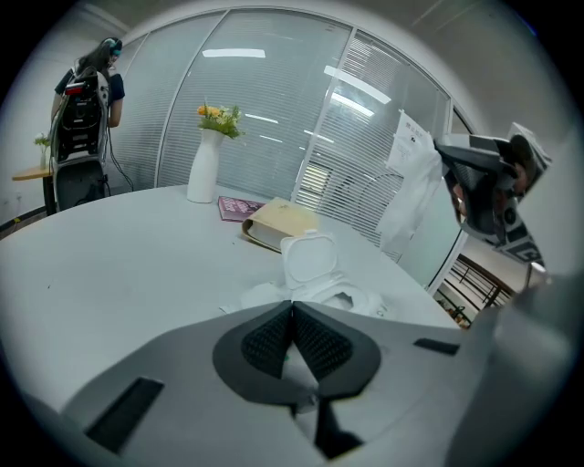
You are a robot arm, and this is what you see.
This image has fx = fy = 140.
Q1. In this picture, how far from the camera is the spot at (411, 257)?
A1. 115.1 cm

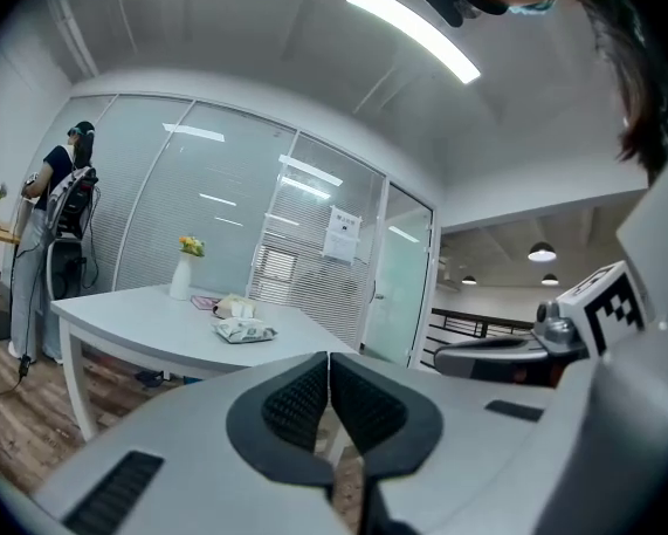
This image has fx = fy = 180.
Q2. In this picture, how far from the camera is the pack located at (245, 334)?
A2. 48.9 cm

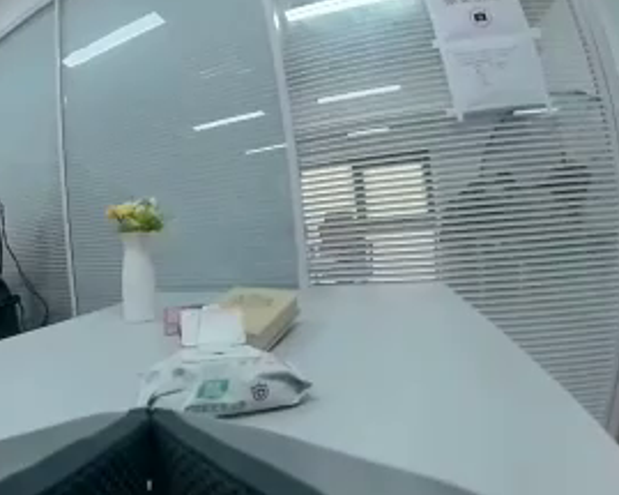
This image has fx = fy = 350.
Q3. In this picture, how far from the camera is the pack located at (222, 385)?
A3. 36.4 cm

